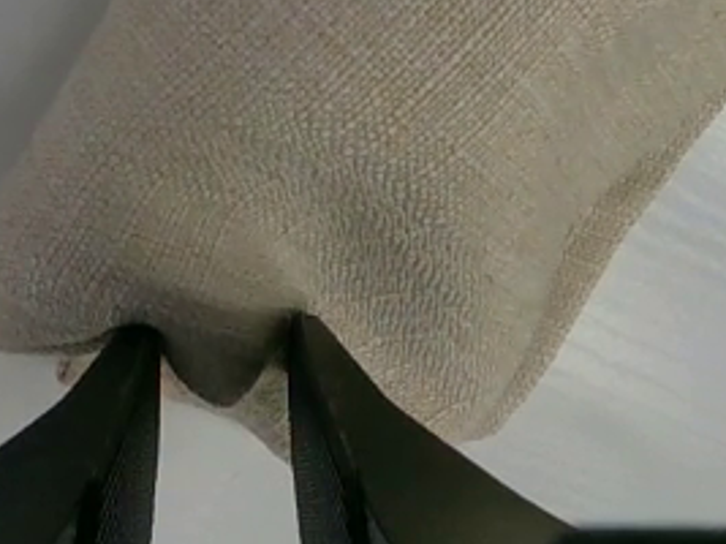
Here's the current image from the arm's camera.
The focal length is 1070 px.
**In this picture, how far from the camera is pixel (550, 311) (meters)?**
About 0.167 m from the camera.

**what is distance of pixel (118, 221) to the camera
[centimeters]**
The camera is 12.1 cm from pixel (118, 221).

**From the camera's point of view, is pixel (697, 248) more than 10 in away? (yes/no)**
no

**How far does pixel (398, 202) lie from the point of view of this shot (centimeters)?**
Its depth is about 12.8 cm.

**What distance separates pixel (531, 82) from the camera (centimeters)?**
The depth is 12.4 cm.

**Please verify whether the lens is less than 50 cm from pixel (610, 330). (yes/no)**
yes

